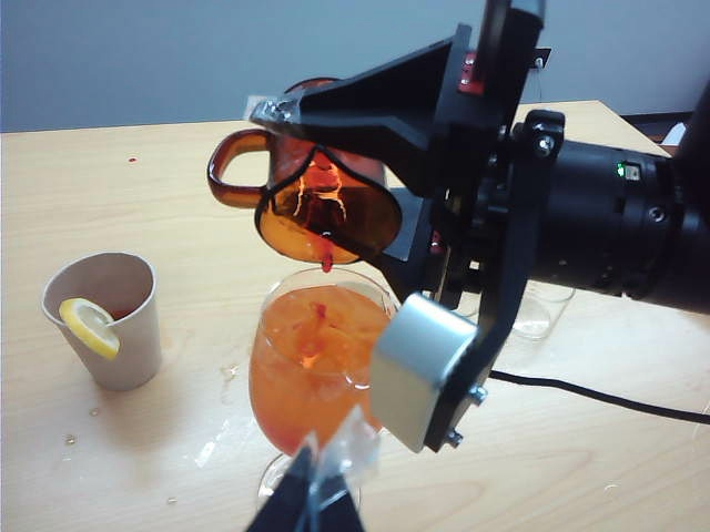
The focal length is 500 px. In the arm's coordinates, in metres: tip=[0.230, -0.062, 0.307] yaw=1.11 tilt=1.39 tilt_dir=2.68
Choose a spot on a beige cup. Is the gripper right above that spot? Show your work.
Beige cup: at (117, 282)
Where the gripper would land: below the picture
Offset right in the picture ≈ -0.179 m
Offset up in the picture ≈ 0.250 m
Picture right, in the arm's axes = (cos(yaw), sin(yaw)) = (cos(1.11), sin(1.11)) = (0.445, 0.896)
Picture up, in the arm's axes = (-sin(yaw), cos(yaw)) = (-0.896, 0.445)
Move = offset right × picture right + offset up × picture up = -0.179 × (0.445, 0.896) + 0.250 × (-0.896, 0.445) = (-0.304, -0.049) m
Goal = tip + move = (0.230, -0.062) + (-0.304, -0.049) = (-0.074, -0.111) m
Length of the move = √((-0.304)² + (-0.049)²) = 0.308 m
Lined up (within 0.02 m)? 0.308 ≥ 0.02, so no
